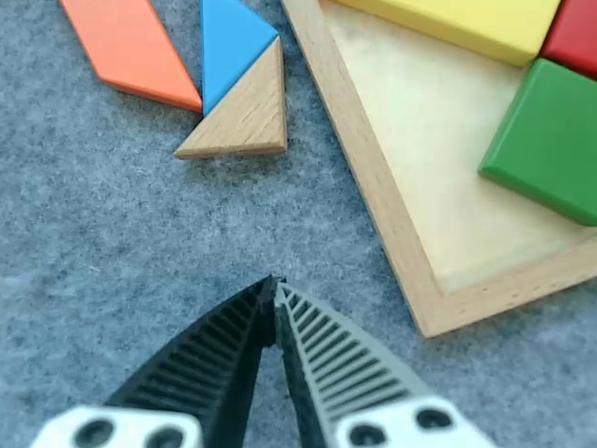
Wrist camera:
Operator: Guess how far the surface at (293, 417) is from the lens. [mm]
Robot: The camera is 129 millimetres from the surface at (293, 417).
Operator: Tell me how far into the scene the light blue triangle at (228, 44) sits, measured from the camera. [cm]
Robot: The light blue triangle at (228, 44) sits about 13.0 centimetres away.
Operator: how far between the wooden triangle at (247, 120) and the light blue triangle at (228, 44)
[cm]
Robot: Somewhere around 2.4 centimetres.
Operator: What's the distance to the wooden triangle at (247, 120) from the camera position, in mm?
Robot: 127 millimetres, roughly.
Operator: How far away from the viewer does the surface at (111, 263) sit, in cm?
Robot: I'd estimate 13.9 centimetres.
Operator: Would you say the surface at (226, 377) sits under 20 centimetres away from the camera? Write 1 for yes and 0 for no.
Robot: 1
